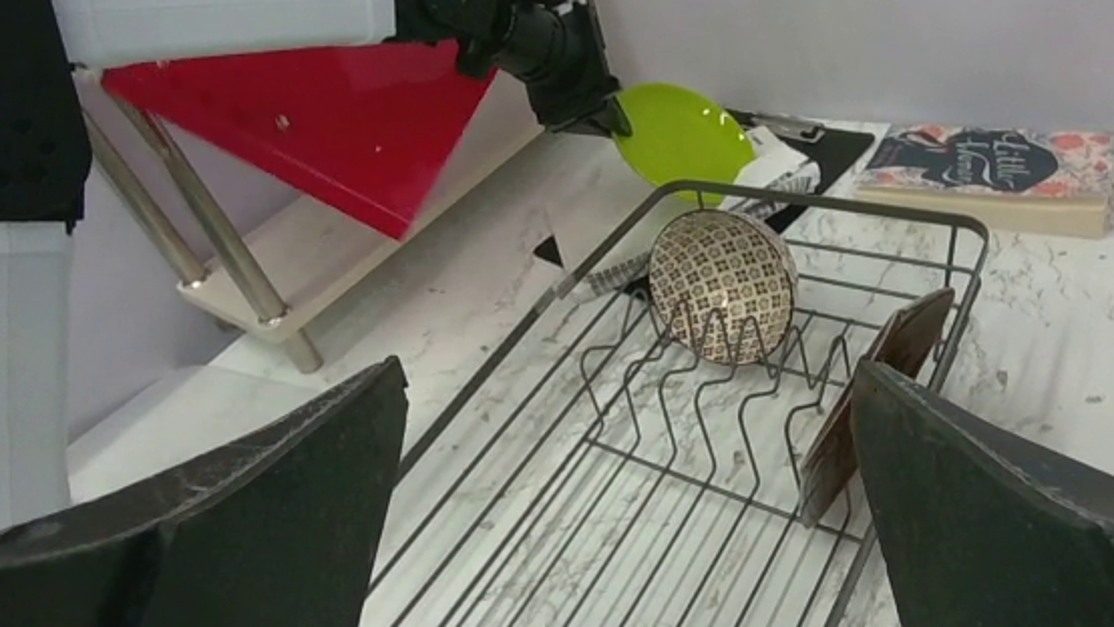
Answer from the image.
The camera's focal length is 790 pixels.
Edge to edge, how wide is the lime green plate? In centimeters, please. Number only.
10.8
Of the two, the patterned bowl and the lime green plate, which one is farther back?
lime green plate
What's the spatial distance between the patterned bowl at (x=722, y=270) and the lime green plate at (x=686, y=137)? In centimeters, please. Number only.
21.4
